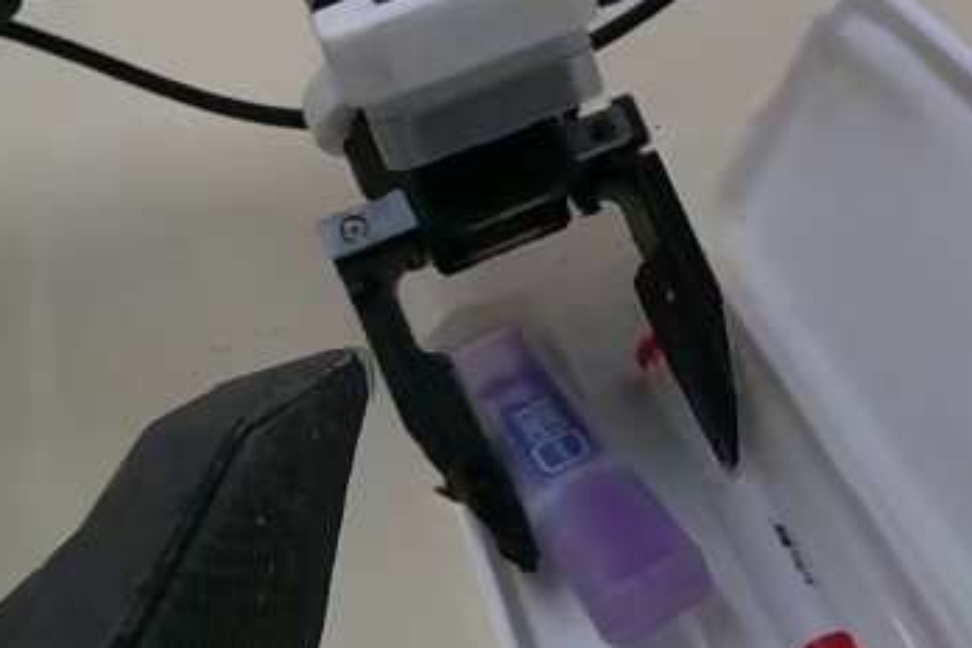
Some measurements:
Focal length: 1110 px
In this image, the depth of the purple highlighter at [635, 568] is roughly 24 cm.
